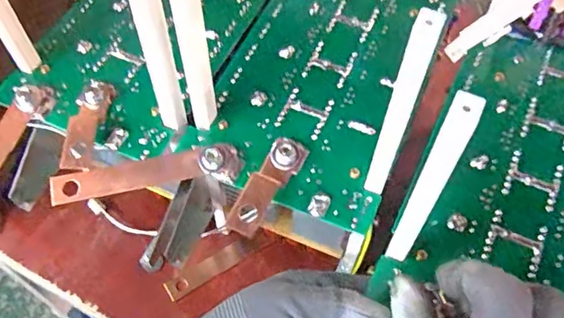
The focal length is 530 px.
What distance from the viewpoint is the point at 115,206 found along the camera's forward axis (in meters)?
0.491

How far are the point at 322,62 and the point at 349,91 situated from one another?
0.102 feet

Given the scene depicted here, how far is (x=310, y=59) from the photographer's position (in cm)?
37.4

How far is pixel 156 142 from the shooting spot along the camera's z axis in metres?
0.338

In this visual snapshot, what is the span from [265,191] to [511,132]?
6.42 inches

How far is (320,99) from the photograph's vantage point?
35.7 centimetres

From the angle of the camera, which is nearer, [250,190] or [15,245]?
[250,190]

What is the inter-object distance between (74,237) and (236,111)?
0.228 metres

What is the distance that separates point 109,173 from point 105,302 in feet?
0.575

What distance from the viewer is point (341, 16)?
39.7 cm

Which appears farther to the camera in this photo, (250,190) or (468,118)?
(250,190)

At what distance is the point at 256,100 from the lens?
35.3cm

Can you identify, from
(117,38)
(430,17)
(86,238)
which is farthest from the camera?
(86,238)

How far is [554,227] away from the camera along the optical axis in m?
0.306

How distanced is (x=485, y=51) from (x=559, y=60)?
0.049m

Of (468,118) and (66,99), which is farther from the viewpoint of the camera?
(66,99)

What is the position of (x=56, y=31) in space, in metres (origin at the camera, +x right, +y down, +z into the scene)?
(-0.168, -0.095, 0.392)

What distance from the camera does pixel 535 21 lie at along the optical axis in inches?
15.08

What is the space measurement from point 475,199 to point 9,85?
1.029 ft

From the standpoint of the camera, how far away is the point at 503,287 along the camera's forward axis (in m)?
0.230

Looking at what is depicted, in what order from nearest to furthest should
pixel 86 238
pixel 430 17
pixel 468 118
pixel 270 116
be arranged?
1. pixel 468 118
2. pixel 430 17
3. pixel 270 116
4. pixel 86 238

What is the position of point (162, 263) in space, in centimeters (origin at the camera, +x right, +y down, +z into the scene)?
(-10.6, 9.2, 45.8)

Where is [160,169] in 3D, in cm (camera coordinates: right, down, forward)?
(-7.6, 0.6, 32.5)
